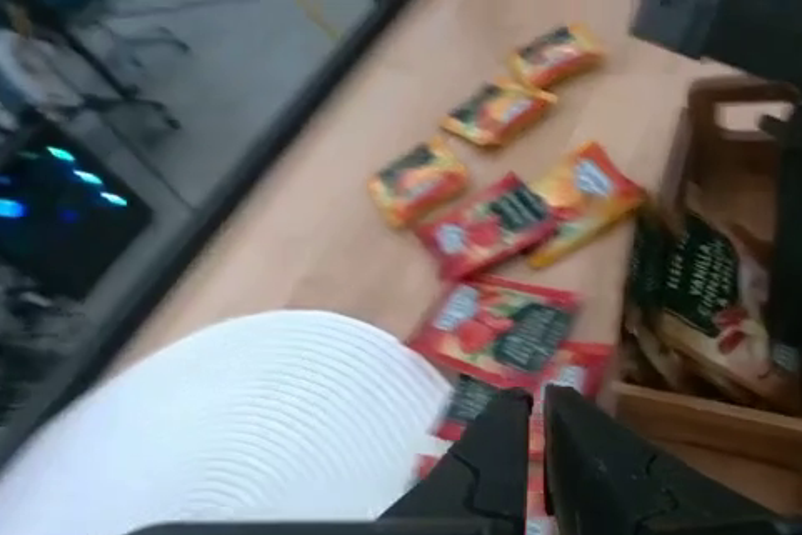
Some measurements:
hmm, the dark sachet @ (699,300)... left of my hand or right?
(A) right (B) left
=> A
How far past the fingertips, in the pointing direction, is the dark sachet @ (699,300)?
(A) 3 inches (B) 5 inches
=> A
